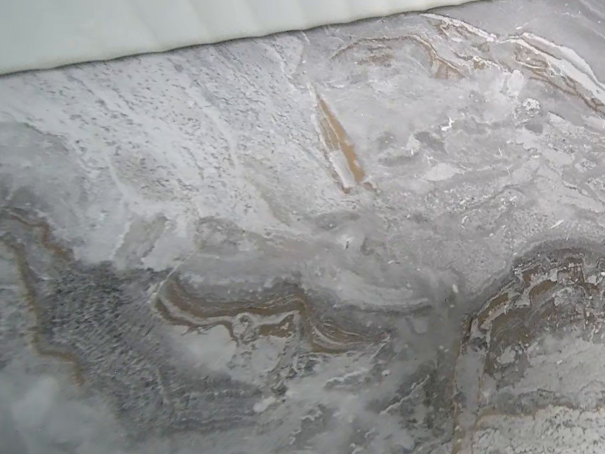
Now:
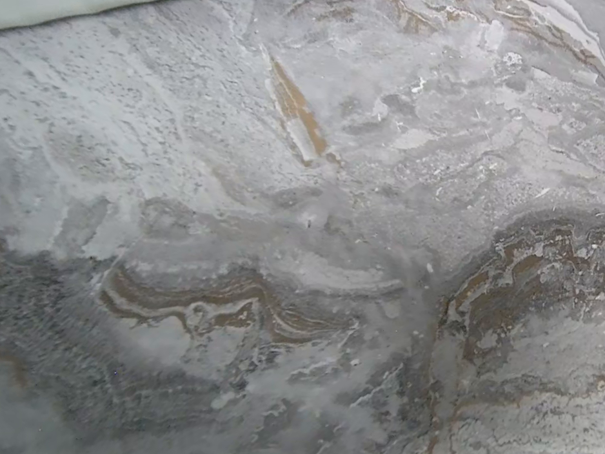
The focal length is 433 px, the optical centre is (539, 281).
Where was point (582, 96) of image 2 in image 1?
[592, 139]
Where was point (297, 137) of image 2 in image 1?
[338, 167]
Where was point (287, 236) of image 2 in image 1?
[327, 255]
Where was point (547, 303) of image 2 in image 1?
[560, 324]
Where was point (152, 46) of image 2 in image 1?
[211, 81]
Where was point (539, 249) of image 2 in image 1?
[553, 275]
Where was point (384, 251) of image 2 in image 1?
[414, 272]
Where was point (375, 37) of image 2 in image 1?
[410, 80]
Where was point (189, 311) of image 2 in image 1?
[236, 321]
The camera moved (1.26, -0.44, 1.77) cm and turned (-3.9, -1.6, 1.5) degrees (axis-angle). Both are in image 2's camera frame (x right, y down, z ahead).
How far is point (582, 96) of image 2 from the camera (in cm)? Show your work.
In image 1: (592, 139)
Lens distortion: small, but non-square pixels can throw off triangulation
Estimated depth ~ 21.9 cm
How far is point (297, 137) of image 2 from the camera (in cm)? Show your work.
In image 1: (338, 167)
Lens distortion: small, but non-square pixels can throw off triangulation
Estimated depth ~ 18.3 cm
